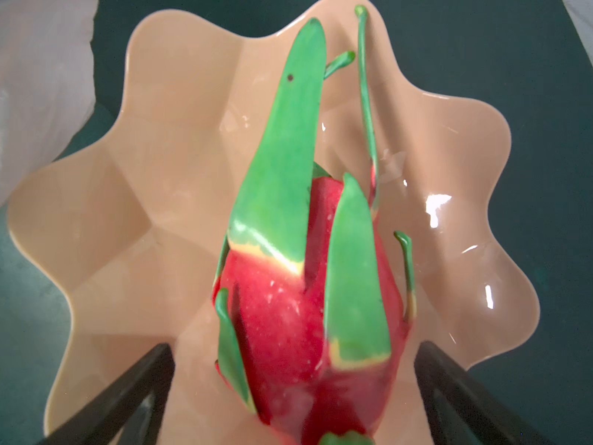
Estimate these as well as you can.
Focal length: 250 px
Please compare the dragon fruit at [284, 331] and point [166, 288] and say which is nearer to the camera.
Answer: The dragon fruit at [284, 331].
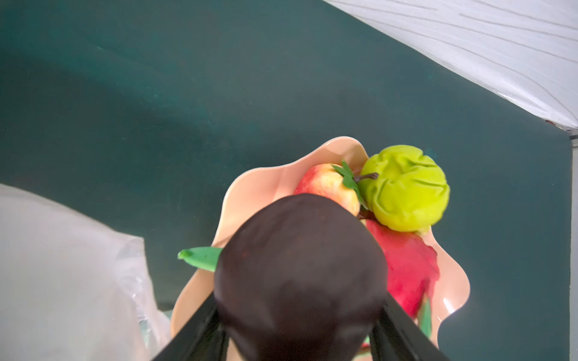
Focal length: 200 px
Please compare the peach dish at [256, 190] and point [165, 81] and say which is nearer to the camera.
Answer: The peach dish at [256, 190].
